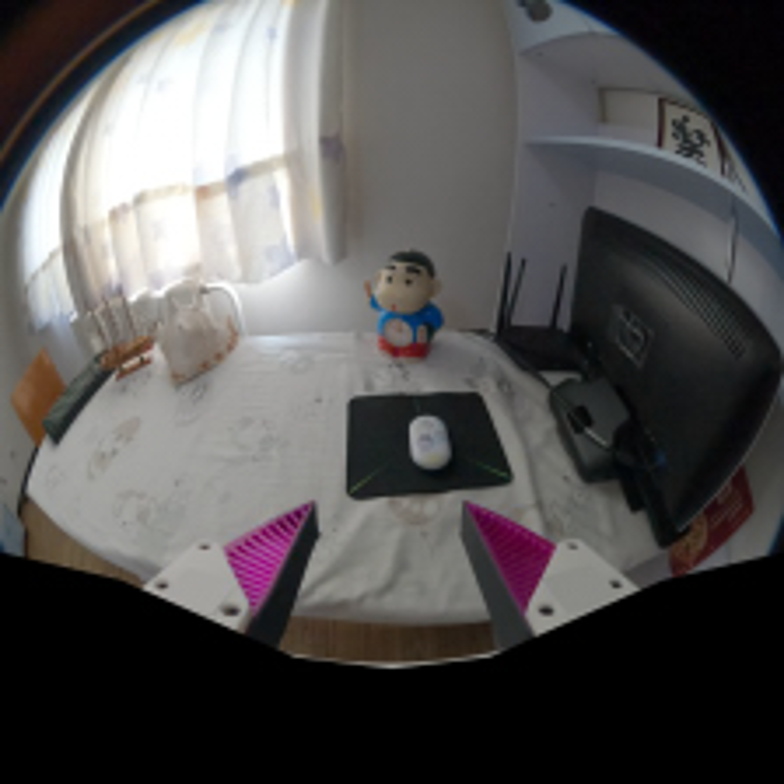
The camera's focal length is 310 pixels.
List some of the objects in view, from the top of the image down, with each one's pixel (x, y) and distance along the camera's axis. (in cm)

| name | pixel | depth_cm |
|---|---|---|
| cartoon boy figurine | [404, 288] | 53.9 |
| white pitcher | [190, 341] | 55.4 |
| black mouse pad | [376, 425] | 51.5 |
| white computer mouse | [428, 439] | 46.1 |

